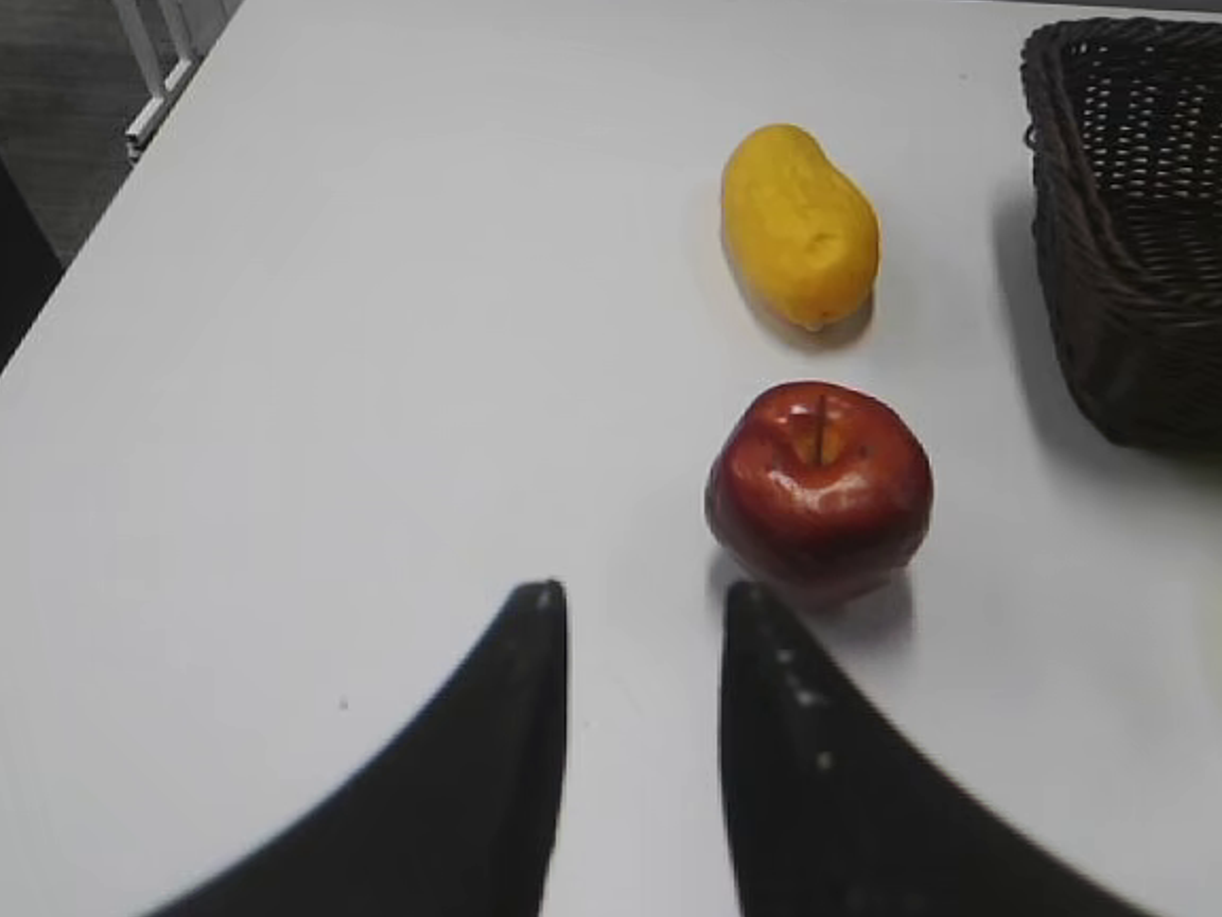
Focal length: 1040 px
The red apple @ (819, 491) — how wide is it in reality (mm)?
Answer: 67 millimetres
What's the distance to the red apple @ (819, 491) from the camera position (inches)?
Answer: Close to 12.6 inches.
